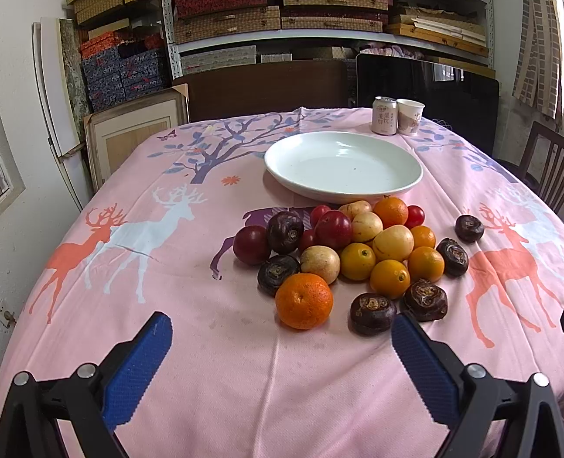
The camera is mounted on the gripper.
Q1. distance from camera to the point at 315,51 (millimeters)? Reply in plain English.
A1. The point at 315,51 sits 1221 mm from the camera.

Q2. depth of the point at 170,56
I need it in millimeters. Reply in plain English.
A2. The distance between the lens and the point at 170,56 is 1097 mm.

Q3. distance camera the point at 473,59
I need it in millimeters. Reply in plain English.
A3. The depth of the point at 473,59 is 1095 mm.

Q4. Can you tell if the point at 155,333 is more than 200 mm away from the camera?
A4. no

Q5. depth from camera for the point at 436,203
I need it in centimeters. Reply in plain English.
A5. Looking through the camera, the point at 436,203 is about 35.6 cm away.

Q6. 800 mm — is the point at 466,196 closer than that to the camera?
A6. yes

